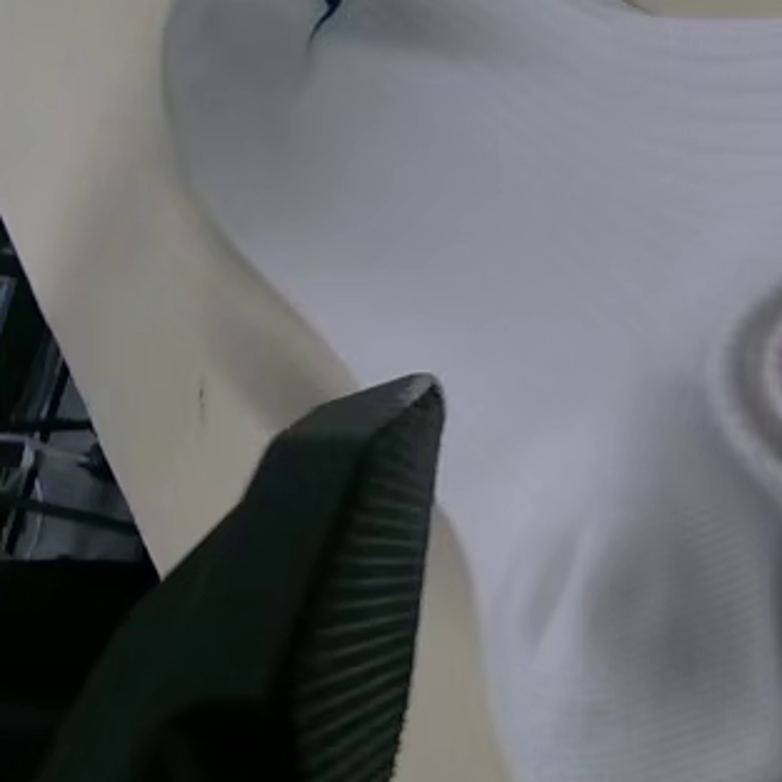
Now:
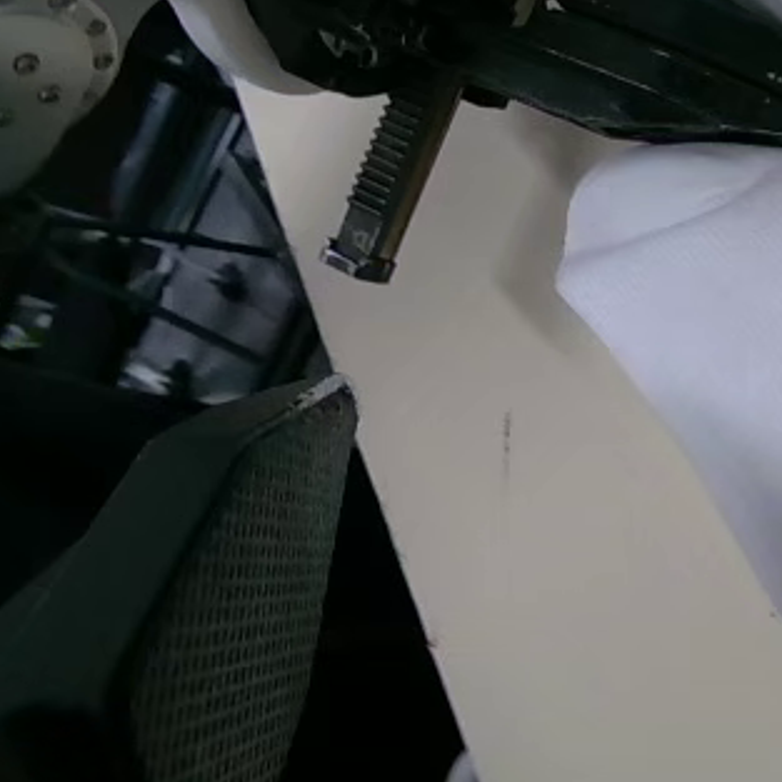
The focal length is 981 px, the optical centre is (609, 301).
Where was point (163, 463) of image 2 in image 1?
on the gripper
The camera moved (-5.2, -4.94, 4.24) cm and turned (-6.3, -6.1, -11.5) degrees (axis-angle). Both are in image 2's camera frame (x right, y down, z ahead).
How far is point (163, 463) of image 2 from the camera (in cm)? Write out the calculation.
Match in image 1: it moves with the camera, so can't triangulate
Depth by eye ≈ 7.3 cm
